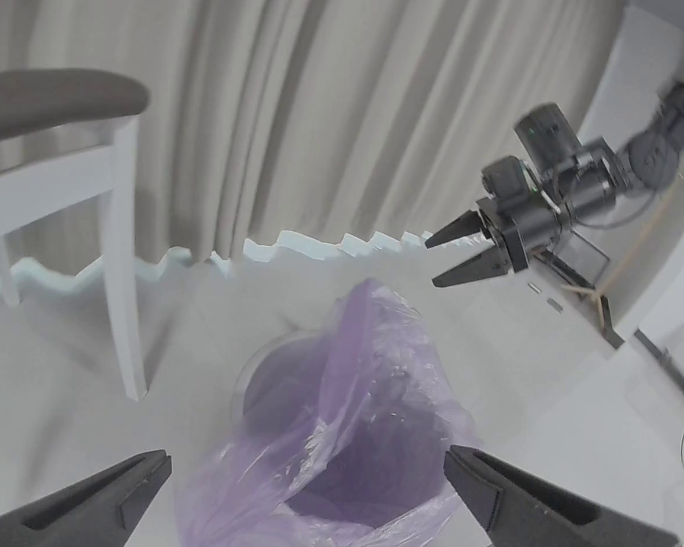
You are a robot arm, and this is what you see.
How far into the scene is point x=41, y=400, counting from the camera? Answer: 0.301 m.
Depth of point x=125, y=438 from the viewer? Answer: 0.331 m.
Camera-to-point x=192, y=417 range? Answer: 0.409 m.
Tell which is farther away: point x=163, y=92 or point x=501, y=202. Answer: Point x=163, y=92.
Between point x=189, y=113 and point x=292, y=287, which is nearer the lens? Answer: Point x=189, y=113.
